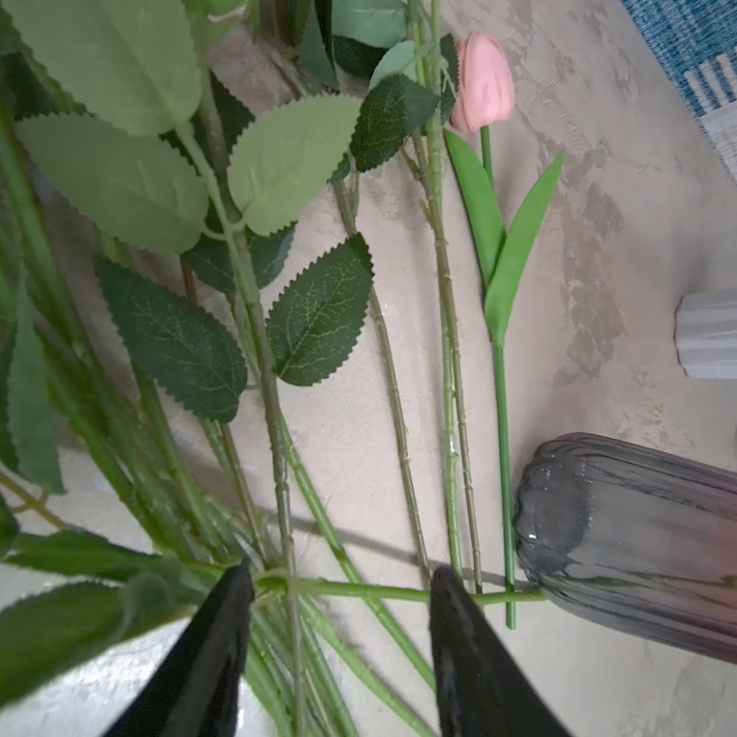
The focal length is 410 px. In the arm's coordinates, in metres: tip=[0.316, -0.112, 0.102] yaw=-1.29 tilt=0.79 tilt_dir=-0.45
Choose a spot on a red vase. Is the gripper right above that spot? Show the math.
Red vase: at (694, 556)
Where the gripper would land: (234, 515)
Gap right in the picture ≈ 0.190 m
Gap up in the picture ≈ -0.028 m
Picture right, in the arm's axes = (cos(yaw), sin(yaw)) = (cos(-1.29), sin(-1.29)) = (0.277, -0.961)
Picture up, in the arm's axes = (-sin(yaw), cos(yaw)) = (0.961, 0.277)
Move = gap right × picture right + gap up × picture up = 0.190 × (0.277, -0.961) + (-0.028) × (0.961, 0.277) = (0.026, -0.190) m
Target = tip + move = (0.316, -0.112) + (0.026, -0.190) = (0.342, -0.302) m
Distance to move = √(0.026² + (-0.190)²) = 0.192 m
Lined up (within 0.02 m)? 0.192 ≥ 0.02, so no
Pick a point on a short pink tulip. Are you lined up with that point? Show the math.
Short pink tulip: at (485, 103)
Where the gripper would land: (234, 515)
Gap right in the picture ≈ 0.121 m
Gap up in the picture ≈ 0.187 m
Picture right, in the arm's axes = (cos(yaw), sin(yaw)) = (cos(-1.29), sin(-1.29)) = (0.277, -0.961)
Picture up, in the arm's axes = (-sin(yaw), cos(yaw)) = (0.961, 0.277)
Move = gap right × picture right + gap up × picture up = 0.121 × (0.277, -0.961) + 0.187 × (0.961, 0.277) = (0.213, -0.064) m
Target = tip + move = (0.316, -0.112) + (0.213, -0.064) = (0.529, -0.176) m
Distance to move = √(0.213² + (-0.064)²) = 0.222 m
Lined up (within 0.02 m)? 0.222 ≥ 0.02, so no
